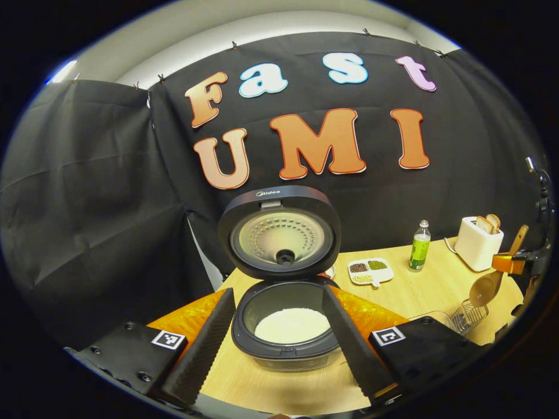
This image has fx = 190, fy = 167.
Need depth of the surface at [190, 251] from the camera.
Around 1.06 m.
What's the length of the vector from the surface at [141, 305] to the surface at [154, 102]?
Around 1.39 m.
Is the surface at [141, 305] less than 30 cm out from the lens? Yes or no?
No.
